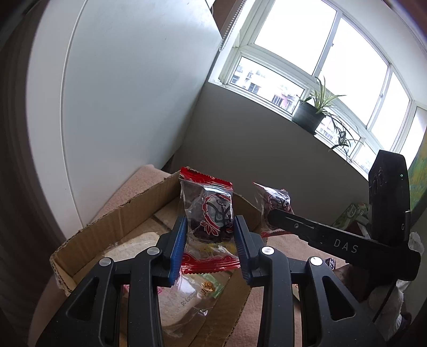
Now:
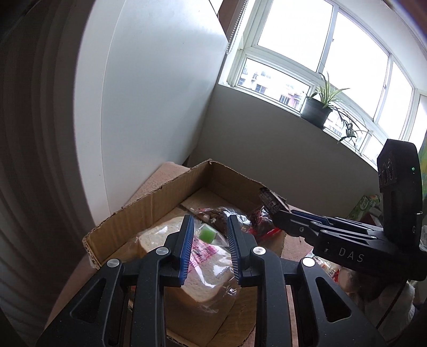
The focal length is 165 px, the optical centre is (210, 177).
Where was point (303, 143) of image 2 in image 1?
[292, 147]
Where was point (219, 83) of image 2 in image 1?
[209, 80]
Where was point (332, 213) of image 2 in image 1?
[319, 220]
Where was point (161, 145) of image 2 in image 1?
[139, 148]
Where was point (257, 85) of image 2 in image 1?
[251, 84]
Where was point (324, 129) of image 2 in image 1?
[316, 135]
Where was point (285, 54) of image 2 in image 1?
[282, 54]
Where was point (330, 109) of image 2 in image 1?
[323, 115]
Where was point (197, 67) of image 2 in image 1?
[183, 64]
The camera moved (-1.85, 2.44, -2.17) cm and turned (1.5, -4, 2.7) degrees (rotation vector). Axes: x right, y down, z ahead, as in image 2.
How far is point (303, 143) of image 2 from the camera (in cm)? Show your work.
In image 1: (292, 147)
Lens distortion: too large to triangulate
Depth: about 68.0 cm
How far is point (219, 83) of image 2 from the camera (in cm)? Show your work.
In image 1: (209, 80)
Lens distortion: too large to triangulate
Depth: about 65.0 cm
